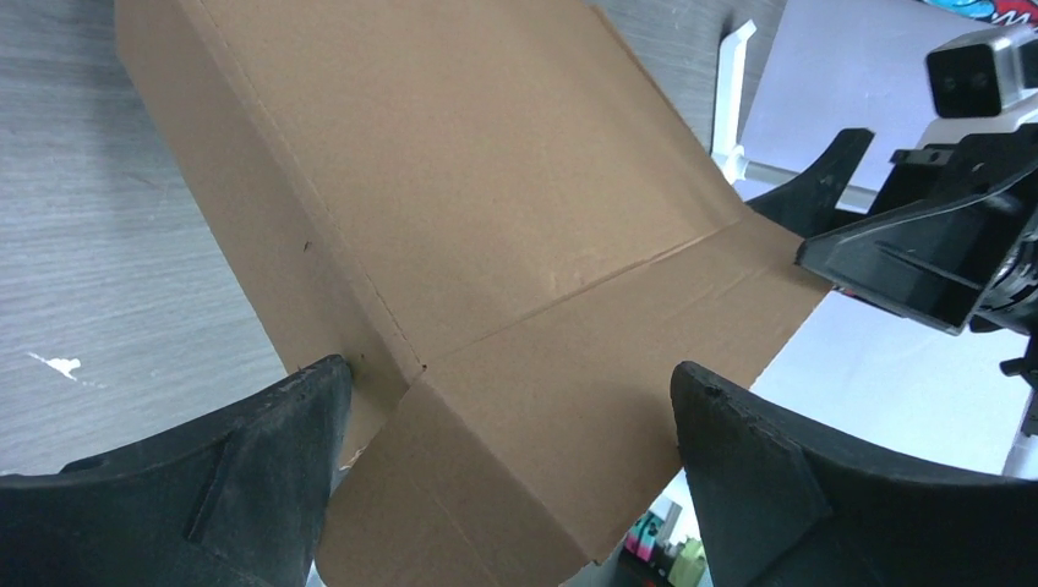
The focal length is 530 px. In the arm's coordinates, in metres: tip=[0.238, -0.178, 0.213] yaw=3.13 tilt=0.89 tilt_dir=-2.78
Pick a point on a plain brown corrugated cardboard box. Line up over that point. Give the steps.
Plain brown corrugated cardboard box: at (487, 232)
Going straight down, the gripper lands at: (510, 360)
Error right in the picture ≈ 0.022 m (as if seen from straight overhead; perspective puts the point's pixel left of the landing spot)
Error up in the picture ≈ 0.022 m
Picture right, in the arm's axes = (cos(yaw), sin(yaw)) = (cos(3.13), sin(3.13)) = (-1.000, 0.012)
Picture up, in the arm's axes = (-sin(yaw), cos(yaw)) = (-0.012, -1.000)
Move = error right × picture right + error up × picture up = 0.022 × (-1.000, 0.012) + 0.022 × (-0.012, -1.000) = (-0.022, -0.022) m
Goal = tip + move = (0.238, -0.178) + (-0.022, -0.022) = (0.216, -0.200) m
Distance to move = √((-0.022)² + (-0.022)²) = 0.031 m
Lined up before the move (within 0.02 m)? 0.031 ≥ 0.02, so no
